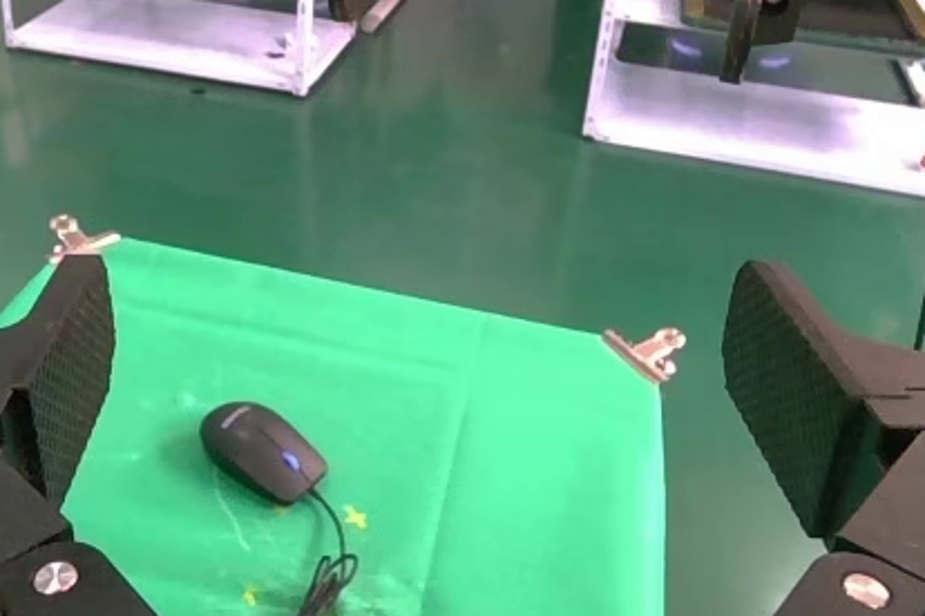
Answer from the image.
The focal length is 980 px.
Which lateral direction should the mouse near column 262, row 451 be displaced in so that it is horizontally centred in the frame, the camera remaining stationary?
Right.
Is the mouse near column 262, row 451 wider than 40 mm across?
Yep.
